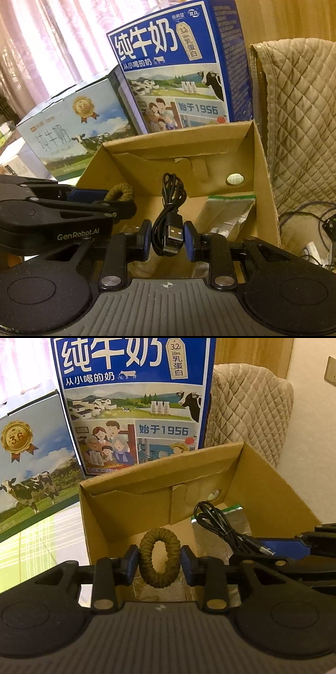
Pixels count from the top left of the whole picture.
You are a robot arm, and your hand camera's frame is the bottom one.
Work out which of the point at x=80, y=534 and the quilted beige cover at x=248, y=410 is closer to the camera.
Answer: The point at x=80, y=534
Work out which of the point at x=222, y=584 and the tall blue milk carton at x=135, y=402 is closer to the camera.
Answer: The point at x=222, y=584
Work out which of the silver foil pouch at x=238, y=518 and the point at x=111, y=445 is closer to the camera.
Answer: The silver foil pouch at x=238, y=518
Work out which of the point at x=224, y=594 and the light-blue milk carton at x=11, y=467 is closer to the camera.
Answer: The point at x=224, y=594
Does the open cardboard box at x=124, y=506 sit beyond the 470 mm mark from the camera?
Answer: No
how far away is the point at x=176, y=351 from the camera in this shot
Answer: 185 mm
